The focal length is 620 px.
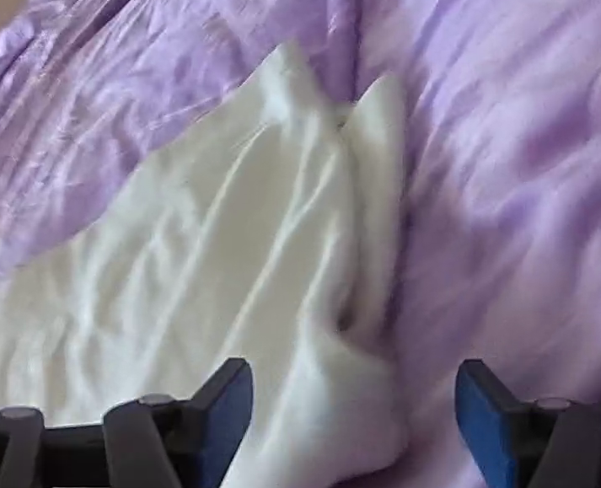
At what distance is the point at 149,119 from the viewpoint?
1.620 feet

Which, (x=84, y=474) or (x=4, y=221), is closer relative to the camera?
(x=84, y=474)

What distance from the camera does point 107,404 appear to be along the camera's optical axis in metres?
0.330

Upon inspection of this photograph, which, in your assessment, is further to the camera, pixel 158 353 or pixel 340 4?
pixel 340 4

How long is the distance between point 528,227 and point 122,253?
0.990ft

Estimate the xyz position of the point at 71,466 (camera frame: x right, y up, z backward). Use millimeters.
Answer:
(-36, -34, -89)

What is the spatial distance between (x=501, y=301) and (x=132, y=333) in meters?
0.240

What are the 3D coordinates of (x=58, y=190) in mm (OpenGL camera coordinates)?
(-218, 47, -538)

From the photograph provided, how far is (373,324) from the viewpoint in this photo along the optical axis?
0.227 metres

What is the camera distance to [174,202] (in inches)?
15.67

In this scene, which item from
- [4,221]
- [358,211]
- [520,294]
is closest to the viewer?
[520,294]

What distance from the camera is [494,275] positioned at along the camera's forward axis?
0.613 ft

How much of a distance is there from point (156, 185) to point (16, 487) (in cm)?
36.8

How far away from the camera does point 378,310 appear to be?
23.1 cm

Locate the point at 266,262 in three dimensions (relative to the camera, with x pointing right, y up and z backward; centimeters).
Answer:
(-1.4, -0.8, -27.2)

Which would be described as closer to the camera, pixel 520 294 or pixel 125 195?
pixel 520 294

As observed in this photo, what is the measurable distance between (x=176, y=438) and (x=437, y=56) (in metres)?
0.247

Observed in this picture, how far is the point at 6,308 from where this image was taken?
50.1cm

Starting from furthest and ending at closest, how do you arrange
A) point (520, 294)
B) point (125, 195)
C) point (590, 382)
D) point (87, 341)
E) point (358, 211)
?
1. point (125, 195)
2. point (87, 341)
3. point (358, 211)
4. point (520, 294)
5. point (590, 382)

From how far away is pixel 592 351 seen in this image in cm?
13.4

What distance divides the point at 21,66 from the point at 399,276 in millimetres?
766

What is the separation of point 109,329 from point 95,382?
0.039 metres

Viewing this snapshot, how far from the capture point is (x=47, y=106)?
2.213 ft
